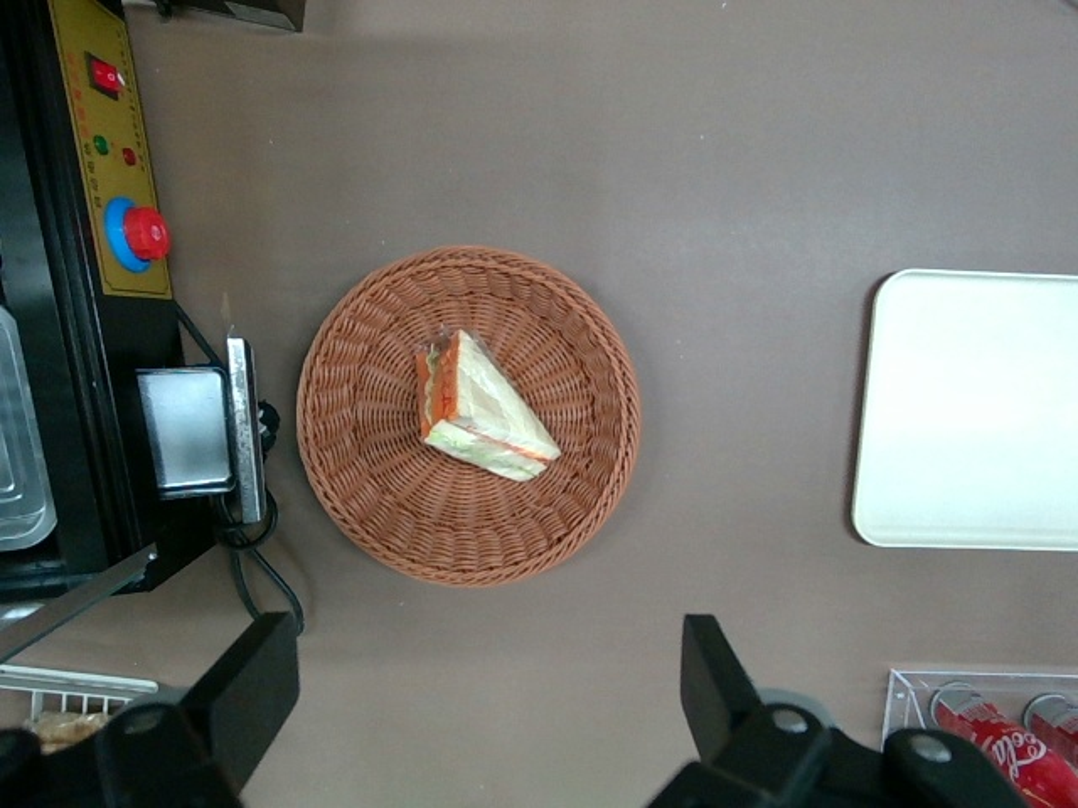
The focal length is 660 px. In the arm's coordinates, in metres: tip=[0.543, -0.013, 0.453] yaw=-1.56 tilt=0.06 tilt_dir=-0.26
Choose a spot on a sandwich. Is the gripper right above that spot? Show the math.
Sandwich: pixel (480, 404)
Spot straight below the gripper: (518, 428)
Error right in the picture ≈ -0.028 m
Error up in the picture ≈ 0.022 m
Picture right, in the arm's axes = (cos(yaw), sin(yaw)) = (cos(-1.56), sin(-1.56)) = (0.011, -1.000)
Picture up, in the arm's axes = (-sin(yaw), cos(yaw)) = (1.000, 0.011)
Move = error right × picture right + error up × picture up = -0.028 × (0.011, -1.000) + 0.022 × (1.000, 0.011) = (0.022, 0.028) m
Goal = tip + move = (0.543, -0.013) + (0.022, 0.028) = (0.565, 0.015) m
Distance to move = √(0.022² + 0.028²) = 0.036 m
Lined up (within 0.02 m)? 0.036 ≥ 0.02, so no
